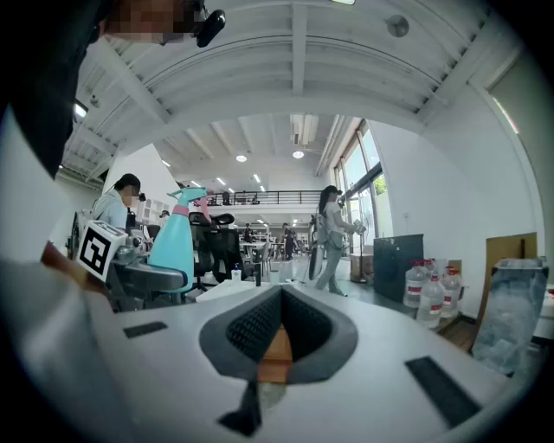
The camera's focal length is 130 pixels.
Please report the distance between the lens and the point at column 281, row 160. Measure in meters. Answer in a sentence.
Answer: The distance from the camera to the point at column 281, row 160 is 6.72 m.
Between the point at column 289, row 159 and the point at column 225, row 148, what's the distance (meters)? Answer in a sentence.
Answer: The point at column 225, row 148 lies at a distance from the point at column 289, row 159 of about 3.44 m.
What is the depth value of the point at column 289, row 159 (meters)? Answer in a sentence.
Answer: Relative to the camera, the point at column 289, row 159 sits at a depth of 6.72 m.
Check the photo: how much farther is the point at column 230, row 185 than the point at column 370, row 291 (meters)? Answer in a sentence.
Answer: Taking the point at column 370, row 291 as the reference, the point at column 230, row 185 is farther away by 5.10 m.
Taking depth into account, what's the distance between the point at column 183, row 163 and the point at column 370, row 291 (meters)? Answer in a sentence.
Answer: distance from the point at column 183, row 163 to the point at column 370, row 291 is roughly 9.23 m
